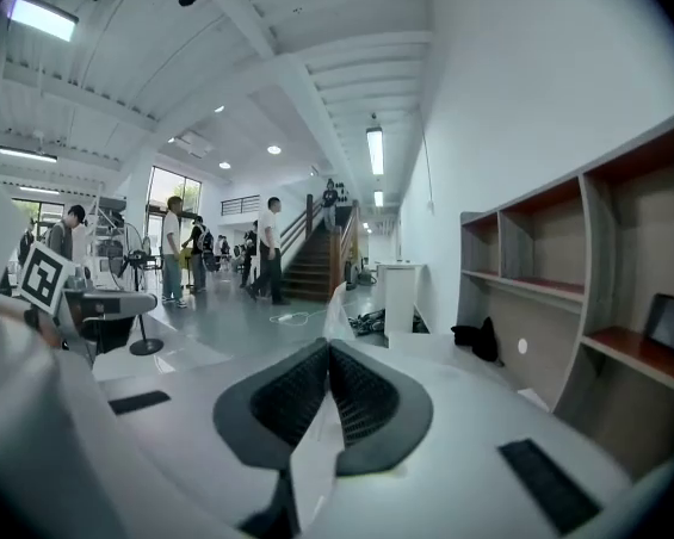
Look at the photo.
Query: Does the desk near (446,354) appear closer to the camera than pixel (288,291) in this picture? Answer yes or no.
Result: Yes.
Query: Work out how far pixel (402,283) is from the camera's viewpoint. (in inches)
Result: It's 68.3 in away.
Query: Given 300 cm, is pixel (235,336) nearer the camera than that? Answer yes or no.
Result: Yes.
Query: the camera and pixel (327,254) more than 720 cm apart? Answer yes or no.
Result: No.
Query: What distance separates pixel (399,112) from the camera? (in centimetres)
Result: That's 169.9 cm.
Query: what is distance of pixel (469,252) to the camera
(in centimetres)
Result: I'd estimate 72.1 cm.
